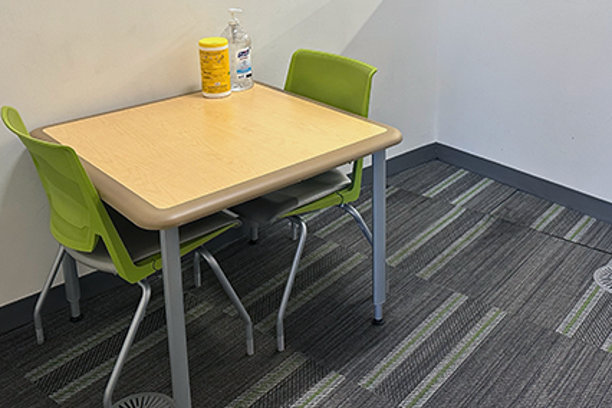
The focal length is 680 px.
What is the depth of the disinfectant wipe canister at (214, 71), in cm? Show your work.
Opposite edges: (213, 36), (217, 97)
Actual size ~ 21.5 cm
Size in the image = sqrt((217 - 213)**2 + (97 - 36)**2) = 61 px
Distance = focal length * actual size / size in the image = 680 * 21.5 / 61 = 239.7 cm
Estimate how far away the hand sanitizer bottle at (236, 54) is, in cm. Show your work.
Opposite edges: (231, 8), (246, 89)
Actual size ~ 30.8 cm
Size in the image = sqrt((246 - 231)**2 + (89 - 8)**2) = 82 px
Distance = focal length * actual size / size in the image = 680 * 30.8 / 82 = 255.4 cm
